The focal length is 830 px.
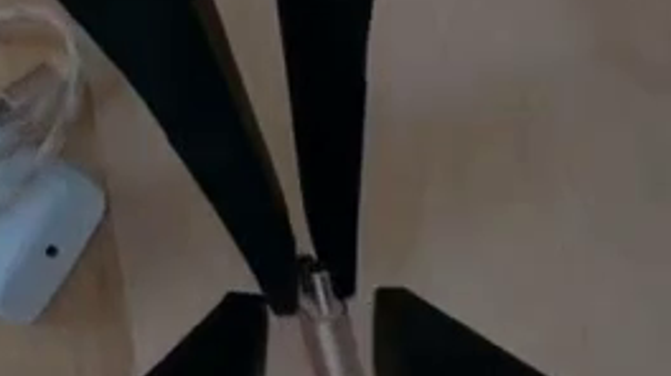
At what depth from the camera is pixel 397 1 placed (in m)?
0.233

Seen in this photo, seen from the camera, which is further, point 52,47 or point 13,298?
point 52,47

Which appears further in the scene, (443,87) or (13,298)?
(443,87)

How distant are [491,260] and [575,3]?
0.246 ft

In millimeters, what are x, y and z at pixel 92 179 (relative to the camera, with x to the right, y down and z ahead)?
(-67, -2, 221)

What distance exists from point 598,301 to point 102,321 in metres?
0.123

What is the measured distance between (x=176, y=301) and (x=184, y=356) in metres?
0.131

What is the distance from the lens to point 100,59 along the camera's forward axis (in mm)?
231

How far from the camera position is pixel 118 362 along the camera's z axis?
0.206 m

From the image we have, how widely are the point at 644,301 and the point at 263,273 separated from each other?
111 millimetres

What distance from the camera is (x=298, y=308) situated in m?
0.138

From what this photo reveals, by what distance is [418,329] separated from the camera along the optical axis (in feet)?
0.302

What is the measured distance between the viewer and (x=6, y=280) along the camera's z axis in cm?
18.4

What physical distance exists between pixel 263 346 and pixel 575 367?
0.132m

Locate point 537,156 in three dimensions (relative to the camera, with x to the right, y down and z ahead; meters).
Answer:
(0.050, -0.008, 0.217)

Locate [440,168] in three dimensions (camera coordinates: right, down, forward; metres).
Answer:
(0.026, -0.005, 0.217)

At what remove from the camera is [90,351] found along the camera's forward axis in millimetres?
207

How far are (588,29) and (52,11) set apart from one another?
14.9 centimetres

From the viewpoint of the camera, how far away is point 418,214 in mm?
214

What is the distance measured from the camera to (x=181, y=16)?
117 mm
